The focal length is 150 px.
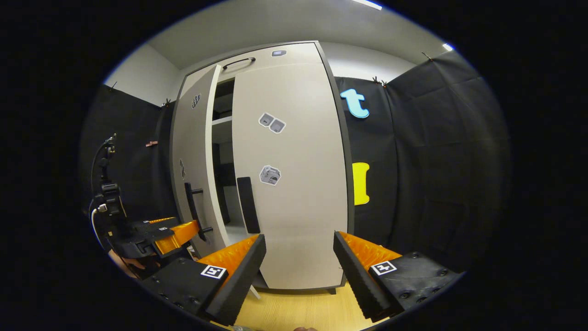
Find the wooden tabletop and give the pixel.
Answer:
(298, 308)

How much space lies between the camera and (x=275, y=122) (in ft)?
0.999

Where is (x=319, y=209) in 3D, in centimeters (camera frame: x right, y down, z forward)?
(5.2, 9.8, 30.2)

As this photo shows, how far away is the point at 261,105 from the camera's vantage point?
1.006 feet

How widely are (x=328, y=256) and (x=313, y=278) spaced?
11.3cm

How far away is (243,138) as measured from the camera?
0.305 meters

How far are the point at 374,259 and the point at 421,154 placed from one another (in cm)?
97.9

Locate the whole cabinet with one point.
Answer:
[262,165]

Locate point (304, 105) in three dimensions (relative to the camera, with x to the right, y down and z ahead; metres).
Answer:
(0.021, -0.161, 0.304)

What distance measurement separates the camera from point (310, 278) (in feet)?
1.034

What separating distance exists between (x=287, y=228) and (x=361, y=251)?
0.776 feet

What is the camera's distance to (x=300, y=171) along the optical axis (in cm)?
30.3

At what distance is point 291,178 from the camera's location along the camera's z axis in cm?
30.3

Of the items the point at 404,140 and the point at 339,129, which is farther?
the point at 404,140

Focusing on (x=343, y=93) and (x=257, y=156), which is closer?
(x=257, y=156)

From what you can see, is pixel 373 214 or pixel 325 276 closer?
pixel 325 276

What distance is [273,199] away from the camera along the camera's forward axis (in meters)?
0.304

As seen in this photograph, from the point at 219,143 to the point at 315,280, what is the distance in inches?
29.45

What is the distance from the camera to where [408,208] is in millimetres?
779
